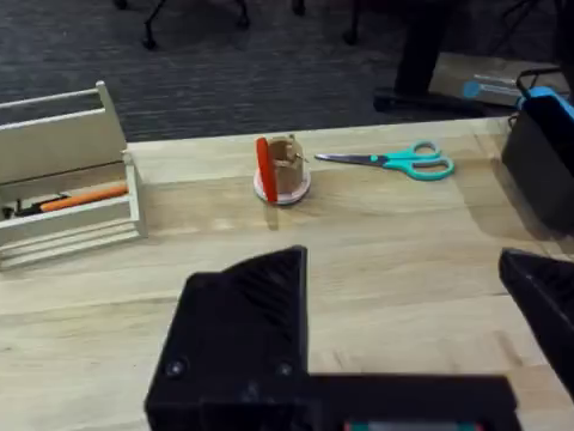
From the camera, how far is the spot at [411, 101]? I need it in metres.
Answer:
The distance between the lens and the spot at [411, 101] is 1.931 metres.
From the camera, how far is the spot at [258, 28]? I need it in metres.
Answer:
The distance between the lens and the spot at [258, 28] is 2.412 metres.
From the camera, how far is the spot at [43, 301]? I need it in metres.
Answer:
The distance between the lens and the spot at [43, 301] is 0.537 metres.
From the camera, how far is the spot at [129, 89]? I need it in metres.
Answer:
The distance between the lens and the spot at [129, 89] is 2.113 metres.
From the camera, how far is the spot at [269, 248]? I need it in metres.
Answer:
The distance between the lens and the spot at [269, 248] is 0.573 metres.
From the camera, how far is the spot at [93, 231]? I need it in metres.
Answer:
The distance between the lens and the spot at [93, 231] is 0.586 metres.
